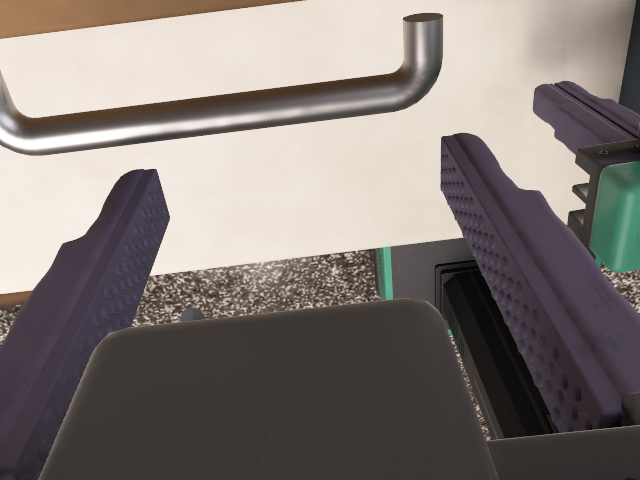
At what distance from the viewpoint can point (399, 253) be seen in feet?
3.291

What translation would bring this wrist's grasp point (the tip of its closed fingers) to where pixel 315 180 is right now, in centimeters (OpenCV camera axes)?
(0.2, -2.3, 23.3)

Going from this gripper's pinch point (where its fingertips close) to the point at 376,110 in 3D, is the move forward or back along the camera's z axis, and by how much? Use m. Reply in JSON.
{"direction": "back", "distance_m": 0.018}

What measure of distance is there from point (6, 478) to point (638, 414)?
3.38 inches

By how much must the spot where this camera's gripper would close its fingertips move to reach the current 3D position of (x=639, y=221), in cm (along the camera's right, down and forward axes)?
(12.3, 1.1, 4.4)

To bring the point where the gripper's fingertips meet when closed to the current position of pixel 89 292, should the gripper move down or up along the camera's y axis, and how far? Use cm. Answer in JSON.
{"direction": "down", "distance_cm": 2.9}

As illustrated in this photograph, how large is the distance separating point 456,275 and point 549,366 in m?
0.933

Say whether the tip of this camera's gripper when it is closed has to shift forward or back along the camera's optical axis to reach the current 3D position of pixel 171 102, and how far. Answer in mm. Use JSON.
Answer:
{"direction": "back", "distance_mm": 19}

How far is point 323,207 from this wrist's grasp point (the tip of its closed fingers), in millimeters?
245

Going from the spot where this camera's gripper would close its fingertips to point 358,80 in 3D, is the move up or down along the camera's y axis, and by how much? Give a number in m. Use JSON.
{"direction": "up", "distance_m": 0.023}

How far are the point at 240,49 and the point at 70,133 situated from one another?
0.223 meters

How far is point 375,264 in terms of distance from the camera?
1.182 m

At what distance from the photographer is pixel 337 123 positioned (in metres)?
0.380

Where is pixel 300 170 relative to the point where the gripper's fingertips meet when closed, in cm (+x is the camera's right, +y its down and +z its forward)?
(-0.8, -3.0, 22.9)

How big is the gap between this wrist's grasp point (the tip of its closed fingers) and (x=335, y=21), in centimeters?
21.2

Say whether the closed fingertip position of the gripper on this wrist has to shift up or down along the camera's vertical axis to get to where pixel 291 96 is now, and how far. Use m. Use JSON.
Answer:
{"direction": "up", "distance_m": 0.019}

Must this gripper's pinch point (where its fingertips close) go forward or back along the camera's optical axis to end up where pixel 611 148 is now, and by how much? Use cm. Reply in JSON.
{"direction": "forward", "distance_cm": 6.5}

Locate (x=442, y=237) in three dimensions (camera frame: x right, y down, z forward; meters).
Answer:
(0.092, -0.002, 0.433)

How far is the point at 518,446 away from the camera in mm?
62

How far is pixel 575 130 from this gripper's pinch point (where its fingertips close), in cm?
18.4
